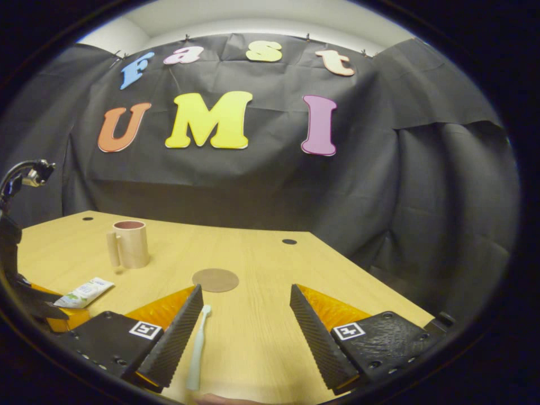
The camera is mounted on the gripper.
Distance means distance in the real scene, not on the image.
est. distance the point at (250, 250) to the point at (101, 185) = 79 cm
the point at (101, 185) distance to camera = 57 cm
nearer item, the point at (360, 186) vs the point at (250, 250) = the point at (250, 250)
